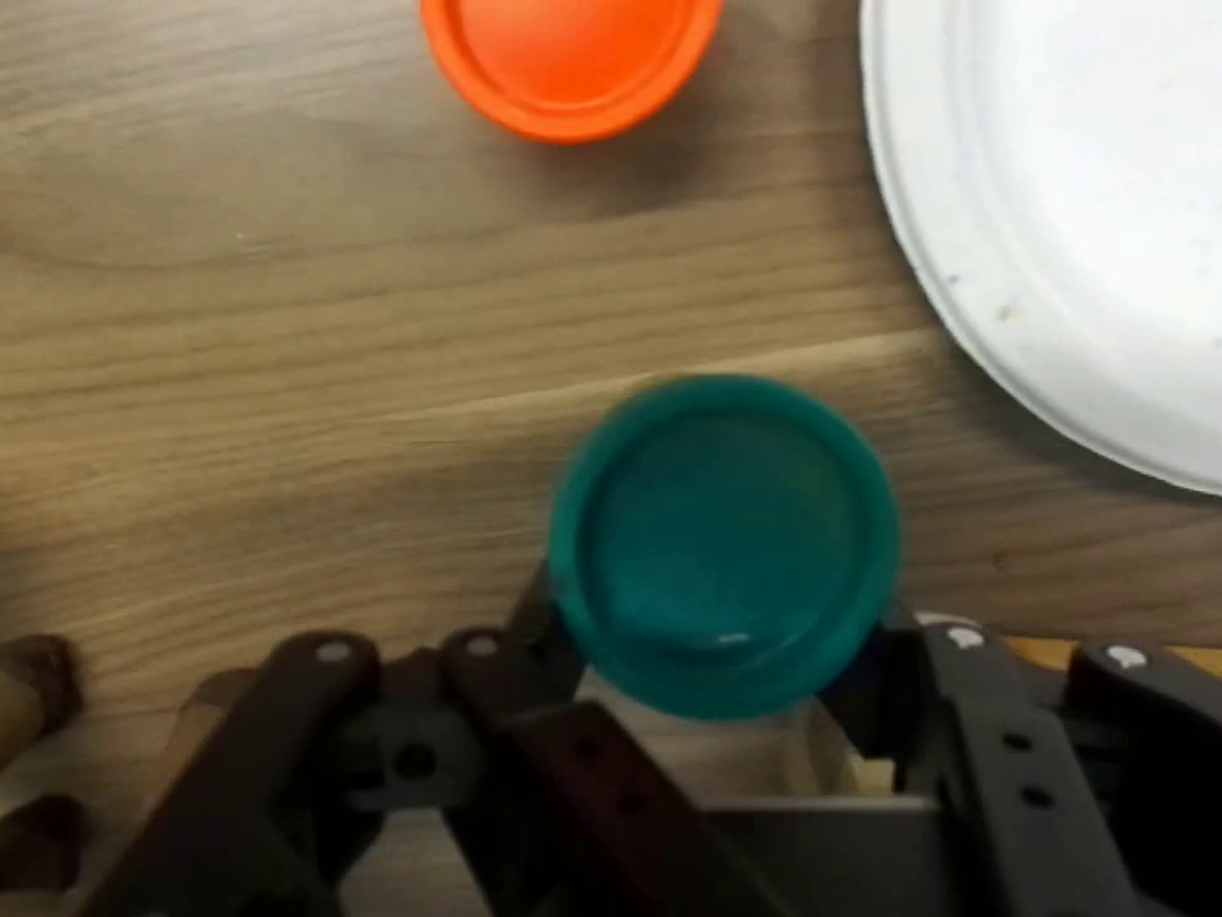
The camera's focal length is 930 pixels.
Measured across, the teal-lidded tub @ (726, 541) comes to 5.0 centimeters.
The teal-lidded tub @ (726, 541) sits 14.1 centimeters from the camera.
